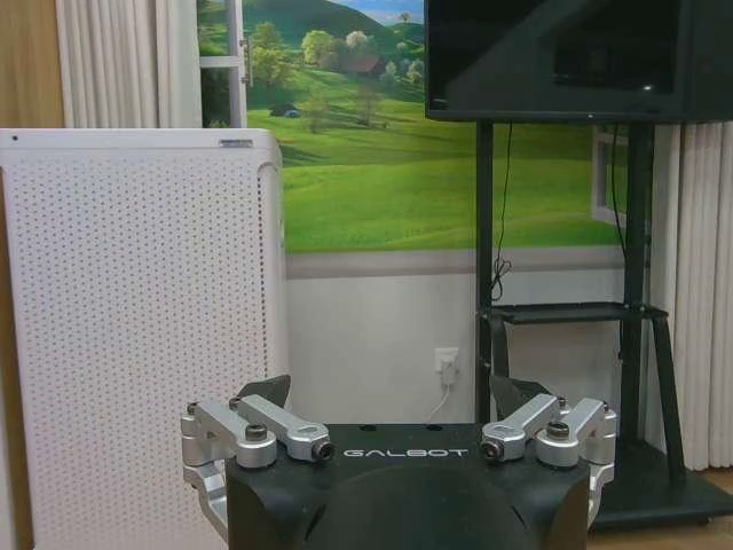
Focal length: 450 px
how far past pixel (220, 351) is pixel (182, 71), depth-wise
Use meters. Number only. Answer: 0.31
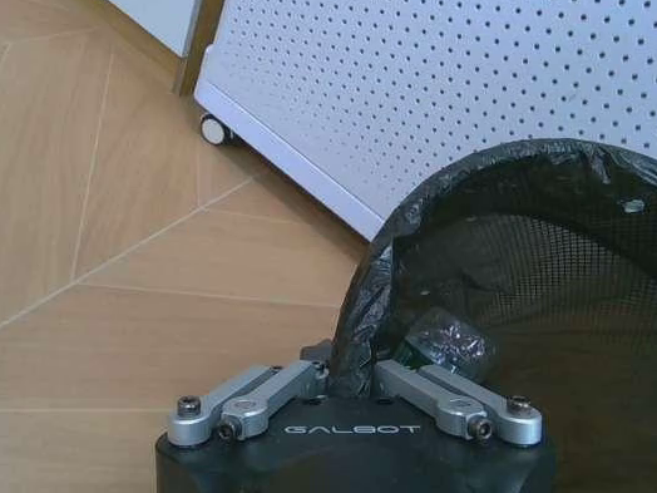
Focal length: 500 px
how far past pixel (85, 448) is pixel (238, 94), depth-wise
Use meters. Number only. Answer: 0.24
